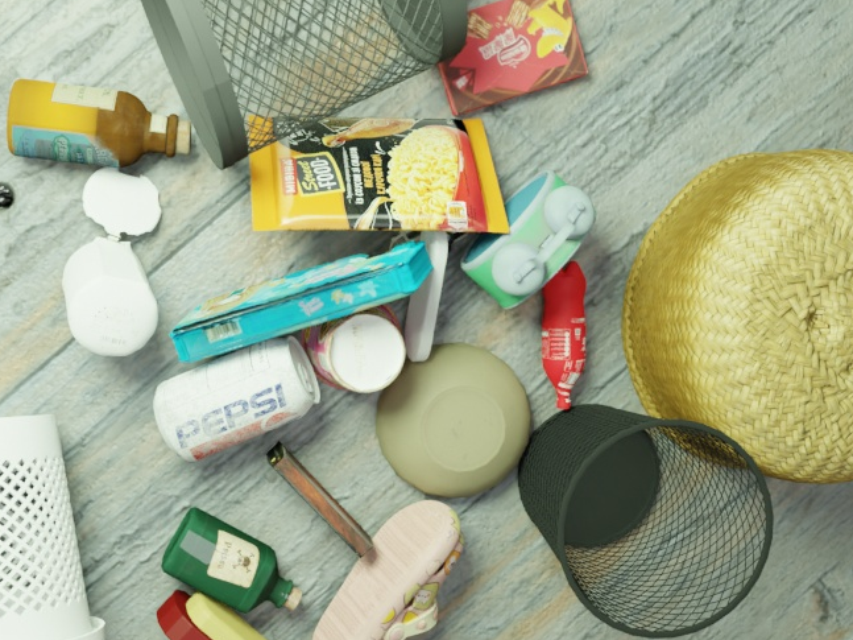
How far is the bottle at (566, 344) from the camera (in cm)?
116.0
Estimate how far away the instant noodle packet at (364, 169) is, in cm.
107.9
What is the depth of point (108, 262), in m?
1.029
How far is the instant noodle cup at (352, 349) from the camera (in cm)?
110.3
